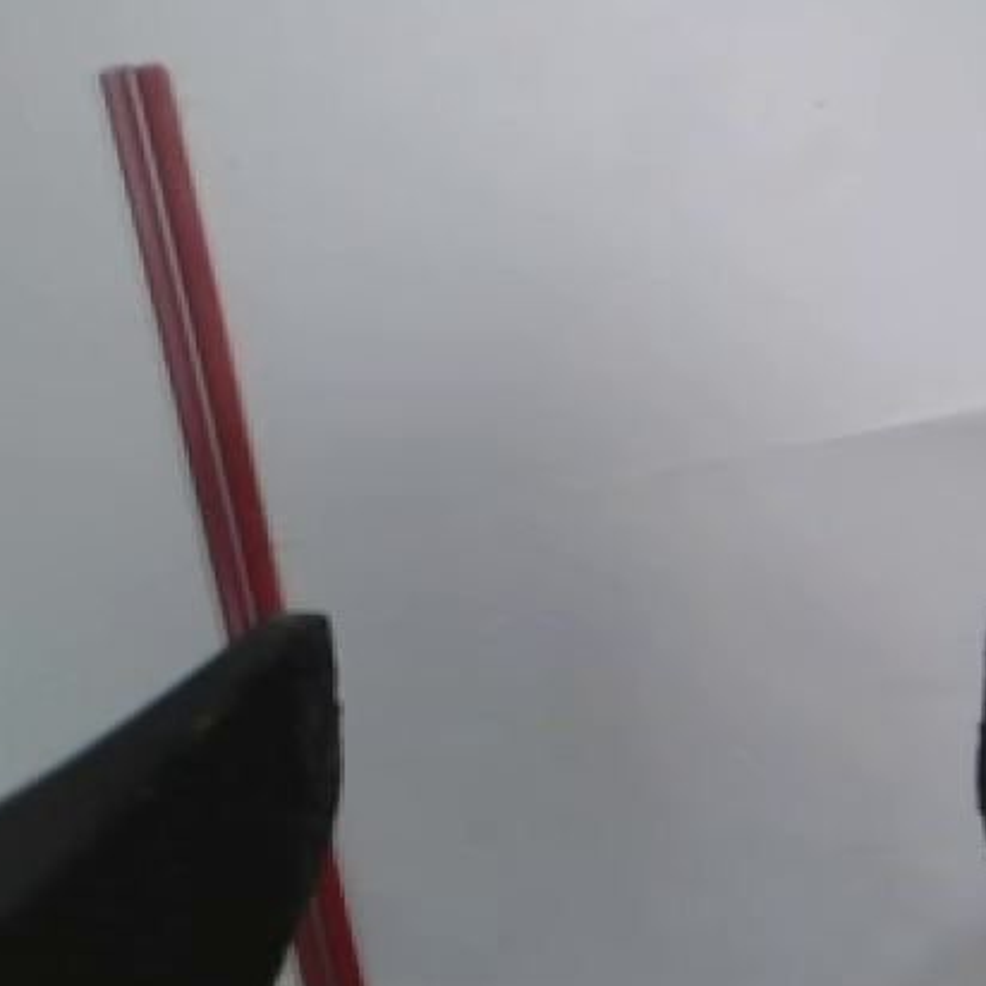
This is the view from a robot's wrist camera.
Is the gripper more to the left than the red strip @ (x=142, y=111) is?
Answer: No.
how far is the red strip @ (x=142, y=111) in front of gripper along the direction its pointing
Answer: Approximately 0.104 m.
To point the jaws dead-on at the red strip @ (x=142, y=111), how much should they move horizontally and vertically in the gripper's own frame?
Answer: Left 0.086 m, up 0.046 m.
